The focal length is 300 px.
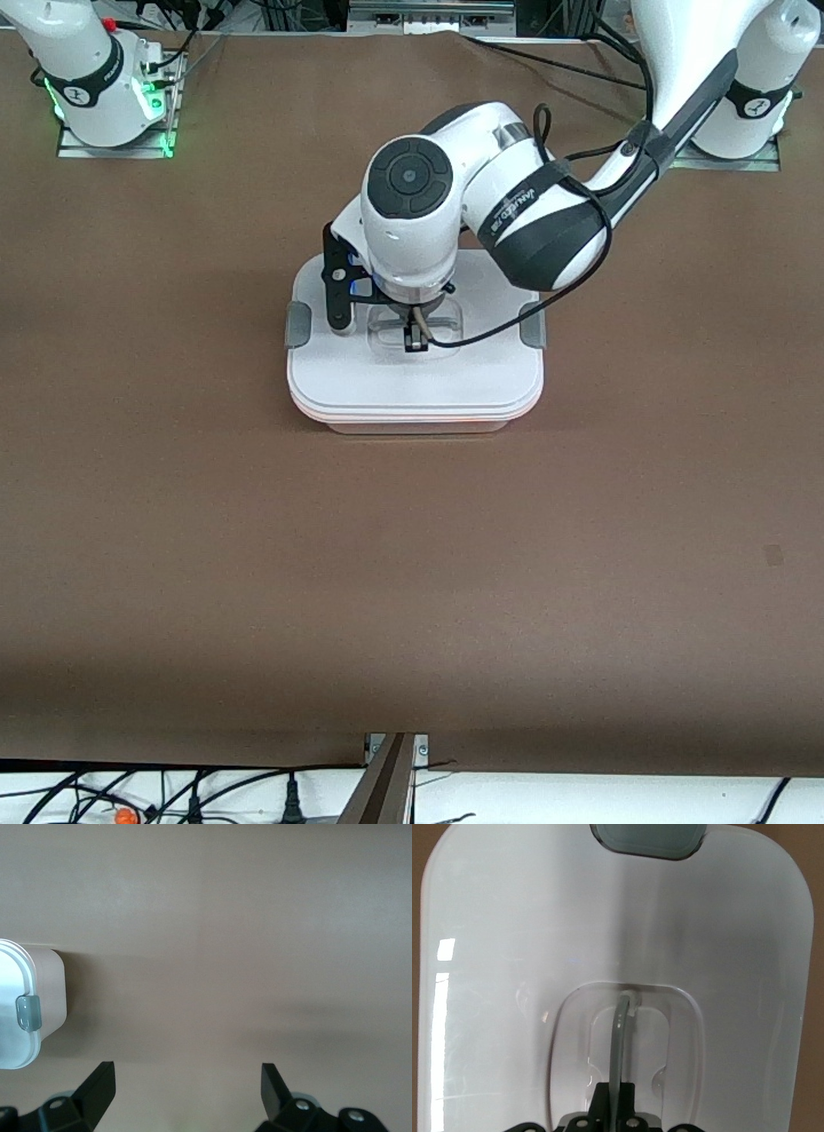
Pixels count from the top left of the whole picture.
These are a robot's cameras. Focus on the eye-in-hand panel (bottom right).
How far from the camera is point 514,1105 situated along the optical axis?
21.0cm

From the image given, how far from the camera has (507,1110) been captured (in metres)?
0.21

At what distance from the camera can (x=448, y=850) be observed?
0.19 metres

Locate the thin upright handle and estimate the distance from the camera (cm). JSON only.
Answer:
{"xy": [623, 1019], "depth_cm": 19.8}

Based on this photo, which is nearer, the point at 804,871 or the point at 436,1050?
the point at 436,1050

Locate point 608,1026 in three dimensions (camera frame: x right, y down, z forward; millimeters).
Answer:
(-7, 35, 212)

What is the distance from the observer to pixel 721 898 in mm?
218

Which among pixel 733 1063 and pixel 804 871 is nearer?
pixel 733 1063

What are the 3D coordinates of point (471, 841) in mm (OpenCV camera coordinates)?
(-91, -85, 193)

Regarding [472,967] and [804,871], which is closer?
[472,967]

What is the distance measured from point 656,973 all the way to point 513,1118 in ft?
0.47

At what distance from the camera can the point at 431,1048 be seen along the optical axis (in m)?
0.20

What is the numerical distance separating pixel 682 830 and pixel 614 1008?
129 mm

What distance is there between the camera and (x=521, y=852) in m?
0.20

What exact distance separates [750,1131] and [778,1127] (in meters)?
0.03

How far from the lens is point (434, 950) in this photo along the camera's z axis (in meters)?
0.20

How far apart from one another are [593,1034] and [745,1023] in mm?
119

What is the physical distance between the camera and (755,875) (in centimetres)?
21.9
